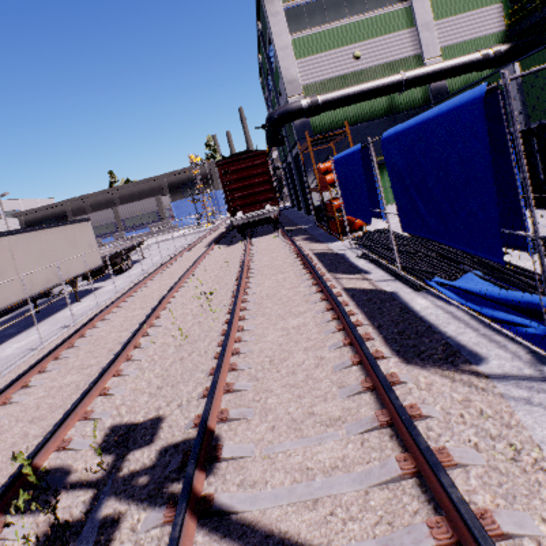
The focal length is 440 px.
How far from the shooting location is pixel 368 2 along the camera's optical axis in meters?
24.0

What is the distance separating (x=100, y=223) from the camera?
7609 centimetres

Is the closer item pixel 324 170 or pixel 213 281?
pixel 213 281

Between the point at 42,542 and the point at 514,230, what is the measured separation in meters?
5.90

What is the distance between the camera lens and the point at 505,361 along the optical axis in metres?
5.57

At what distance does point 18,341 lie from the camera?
1546cm

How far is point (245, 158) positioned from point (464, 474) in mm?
23386

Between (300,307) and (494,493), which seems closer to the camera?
(494,493)

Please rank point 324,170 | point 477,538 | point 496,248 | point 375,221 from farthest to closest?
1. point 375,221
2. point 324,170
3. point 496,248
4. point 477,538

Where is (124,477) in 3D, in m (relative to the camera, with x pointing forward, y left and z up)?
(4.97, 1.66, -2.24)

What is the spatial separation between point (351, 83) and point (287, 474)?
80.7 ft

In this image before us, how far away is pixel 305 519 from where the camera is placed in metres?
3.74

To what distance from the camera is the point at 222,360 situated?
681cm

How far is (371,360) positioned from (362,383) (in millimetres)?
339

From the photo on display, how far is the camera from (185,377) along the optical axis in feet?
23.3

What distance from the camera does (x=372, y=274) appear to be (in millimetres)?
11203

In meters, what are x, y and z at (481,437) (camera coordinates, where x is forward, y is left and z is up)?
(4.23, -1.86, -1.45)

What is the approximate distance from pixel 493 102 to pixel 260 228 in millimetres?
27317

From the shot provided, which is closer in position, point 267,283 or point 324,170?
point 267,283

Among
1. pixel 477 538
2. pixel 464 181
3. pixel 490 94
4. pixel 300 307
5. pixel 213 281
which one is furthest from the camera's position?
pixel 213 281

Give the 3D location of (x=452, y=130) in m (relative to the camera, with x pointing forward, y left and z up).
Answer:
(5.37, -2.19, 1.78)

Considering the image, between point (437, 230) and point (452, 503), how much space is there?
14.7 feet

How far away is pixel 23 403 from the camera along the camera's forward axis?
24.9 ft
